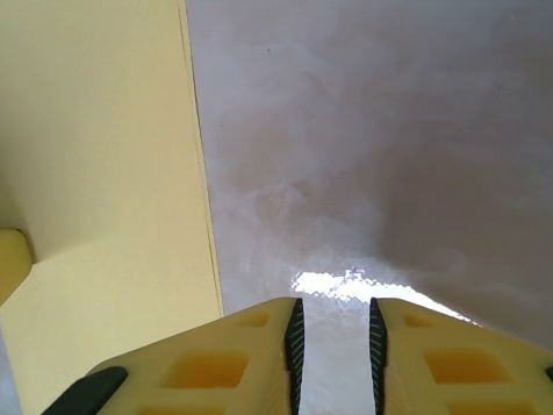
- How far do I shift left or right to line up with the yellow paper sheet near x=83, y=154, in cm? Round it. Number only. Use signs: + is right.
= -8
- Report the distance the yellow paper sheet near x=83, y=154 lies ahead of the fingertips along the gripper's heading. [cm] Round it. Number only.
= 6
